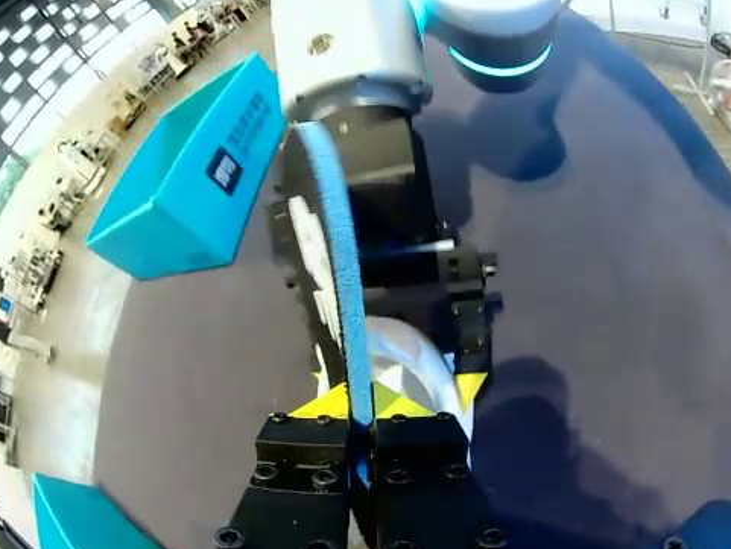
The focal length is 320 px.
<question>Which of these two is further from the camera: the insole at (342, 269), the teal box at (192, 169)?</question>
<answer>the teal box</answer>
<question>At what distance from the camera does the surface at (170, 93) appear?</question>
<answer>211.9 in</answer>
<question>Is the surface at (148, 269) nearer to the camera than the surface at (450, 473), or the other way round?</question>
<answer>the surface at (450, 473)</answer>
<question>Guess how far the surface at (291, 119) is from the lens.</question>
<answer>6.8 in</answer>
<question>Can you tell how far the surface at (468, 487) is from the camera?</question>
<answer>2.5 in</answer>
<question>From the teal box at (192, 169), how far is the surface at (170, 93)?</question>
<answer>298.7 in</answer>
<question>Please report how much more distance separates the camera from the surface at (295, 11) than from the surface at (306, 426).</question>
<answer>2.2 in</answer>
